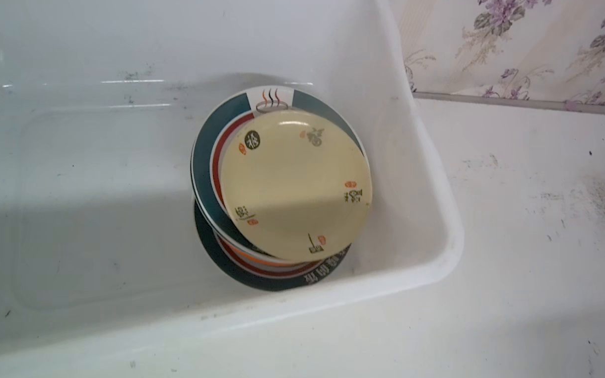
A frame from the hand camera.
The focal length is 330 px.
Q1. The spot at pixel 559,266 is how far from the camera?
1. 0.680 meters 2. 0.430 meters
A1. 2

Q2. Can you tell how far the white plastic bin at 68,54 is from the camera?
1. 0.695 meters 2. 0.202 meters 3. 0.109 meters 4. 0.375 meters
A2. 4

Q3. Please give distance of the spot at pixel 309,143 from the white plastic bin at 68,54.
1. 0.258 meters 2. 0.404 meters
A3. 1

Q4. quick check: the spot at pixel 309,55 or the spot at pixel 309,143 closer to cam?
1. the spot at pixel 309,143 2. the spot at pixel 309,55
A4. 1

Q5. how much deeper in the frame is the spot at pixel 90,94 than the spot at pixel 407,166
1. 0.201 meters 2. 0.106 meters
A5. 2

